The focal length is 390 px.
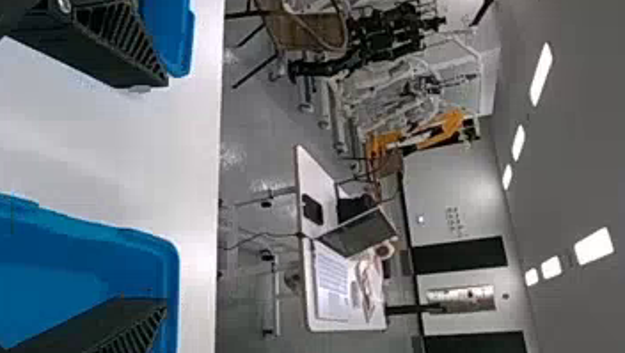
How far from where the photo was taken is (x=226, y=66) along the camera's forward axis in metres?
2.400

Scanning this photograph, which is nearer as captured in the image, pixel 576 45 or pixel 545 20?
pixel 576 45

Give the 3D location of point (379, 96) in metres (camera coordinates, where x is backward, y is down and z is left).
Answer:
(-5.279, -1.080, -0.898)

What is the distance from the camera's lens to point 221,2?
0.796 metres

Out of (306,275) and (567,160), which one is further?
(567,160)

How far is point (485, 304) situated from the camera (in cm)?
859.5

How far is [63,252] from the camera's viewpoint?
0.333 metres

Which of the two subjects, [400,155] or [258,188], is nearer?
[258,188]

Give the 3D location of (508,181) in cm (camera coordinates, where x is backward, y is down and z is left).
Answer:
(-853.9, 12.3, -432.8)

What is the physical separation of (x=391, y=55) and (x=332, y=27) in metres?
1.250

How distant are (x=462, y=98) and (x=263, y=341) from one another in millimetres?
6272

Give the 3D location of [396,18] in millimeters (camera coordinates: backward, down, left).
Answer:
(-2983, -1205, -641)

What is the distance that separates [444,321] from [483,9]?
303.44 inches

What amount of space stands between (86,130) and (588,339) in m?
6.641

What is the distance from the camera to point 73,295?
36.9cm

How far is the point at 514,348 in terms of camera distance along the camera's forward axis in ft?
27.204

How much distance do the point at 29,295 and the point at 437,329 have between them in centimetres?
977.7

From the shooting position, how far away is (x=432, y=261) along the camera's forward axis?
9.012 metres

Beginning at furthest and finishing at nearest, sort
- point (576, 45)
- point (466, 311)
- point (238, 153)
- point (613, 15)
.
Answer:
point (466, 311), point (576, 45), point (613, 15), point (238, 153)

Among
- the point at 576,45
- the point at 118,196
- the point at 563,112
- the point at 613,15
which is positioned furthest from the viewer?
the point at 563,112

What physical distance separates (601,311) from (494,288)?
409.8cm

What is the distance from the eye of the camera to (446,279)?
8.878m

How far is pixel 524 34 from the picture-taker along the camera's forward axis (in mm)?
5715
